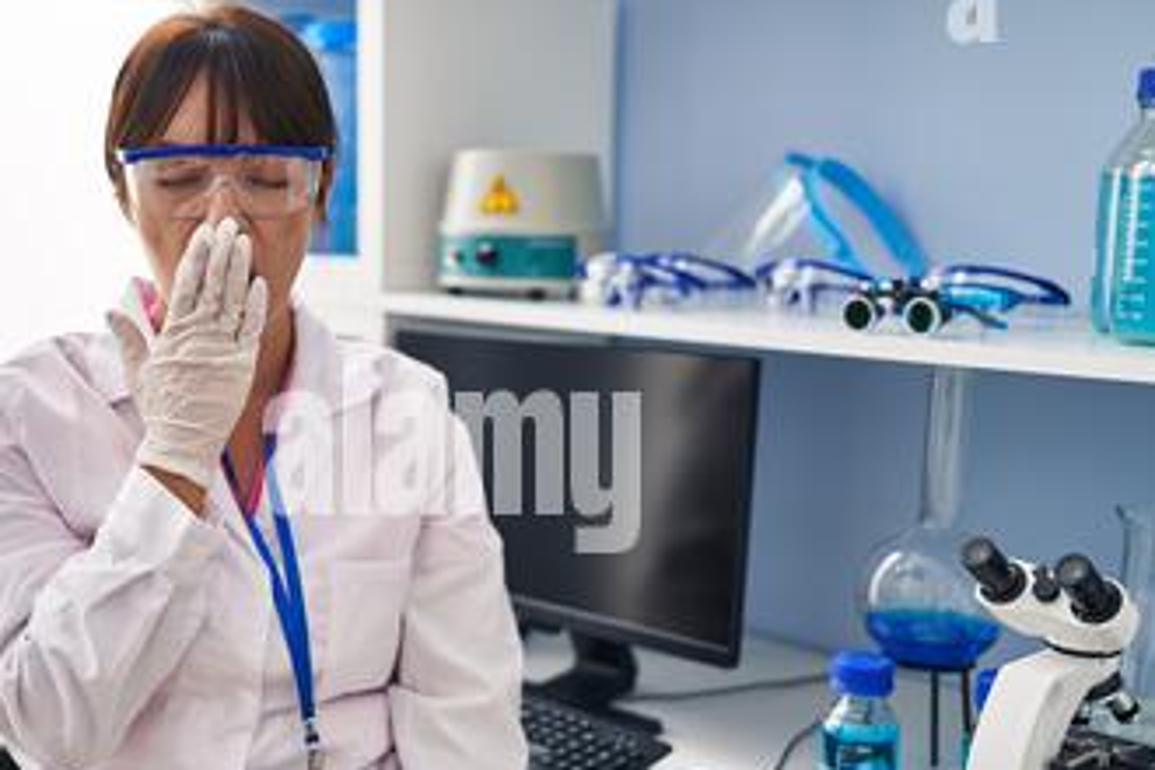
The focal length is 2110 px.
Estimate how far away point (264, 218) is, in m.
1.722
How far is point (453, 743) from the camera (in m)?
1.804
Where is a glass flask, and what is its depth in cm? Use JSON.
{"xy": [932, 596], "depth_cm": 201.7}
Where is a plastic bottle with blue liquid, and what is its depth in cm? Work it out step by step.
Position in the image: (1114, 190)
Endpoints: (1093, 327), (1149, 68)
Apparent size = sqrt((1149 - 1093)^2 + (327 - 68)^2) = 265 px
True size ≈ 22.2 cm
Distance from the camera = focal length * true size / apparent size = 2110 * 22.2 / 265 = 176.8 cm
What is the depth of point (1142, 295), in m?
1.760
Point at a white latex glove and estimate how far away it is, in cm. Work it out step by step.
Position in the image: (197, 355)
Endpoints: (169, 470), (229, 218)
Apparent size = sqrt((229 - 169)^2 + (470 - 218)^2) = 259 px
True size ≈ 20.5 cm
Distance from the camera = focal length * true size / apparent size = 2110 * 20.5 / 259 = 167.0 cm
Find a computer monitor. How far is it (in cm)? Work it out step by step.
Position in the image: (610, 488)
Endpoints: (526, 334), (722, 666)
Apparent size = sqrt((722 - 526)^2 + (666 - 334)^2) = 386 px
True size ≈ 39.3 cm
Distance from the camera = focal length * true size / apparent size = 2110 * 39.3 / 386 = 214.8 cm
